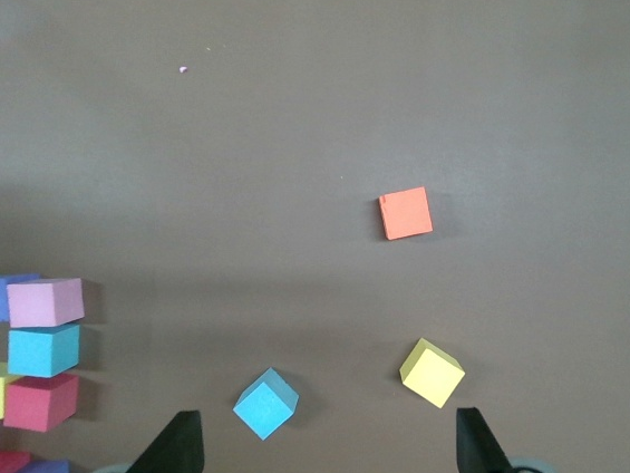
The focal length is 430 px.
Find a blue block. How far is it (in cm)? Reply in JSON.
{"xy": [42, 353], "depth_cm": 58.3}
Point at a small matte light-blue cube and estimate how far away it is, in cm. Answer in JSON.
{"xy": [265, 405], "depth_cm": 58.6}
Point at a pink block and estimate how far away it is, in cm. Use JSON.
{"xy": [40, 302], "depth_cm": 57.7}
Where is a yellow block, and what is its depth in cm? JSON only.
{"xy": [432, 373], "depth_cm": 58.1}
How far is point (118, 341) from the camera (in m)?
0.64
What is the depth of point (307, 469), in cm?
65.5
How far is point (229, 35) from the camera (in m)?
0.61
